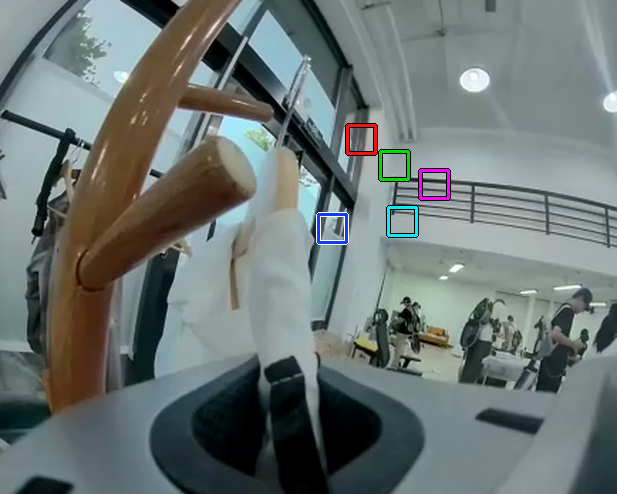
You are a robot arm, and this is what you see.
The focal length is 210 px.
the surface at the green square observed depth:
4.48m.
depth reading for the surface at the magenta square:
4.02m.
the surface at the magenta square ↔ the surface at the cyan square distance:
1.01m.
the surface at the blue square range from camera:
2.98m.
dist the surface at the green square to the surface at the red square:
1.34m.
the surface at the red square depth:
3.54m.
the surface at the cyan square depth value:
4.15m.
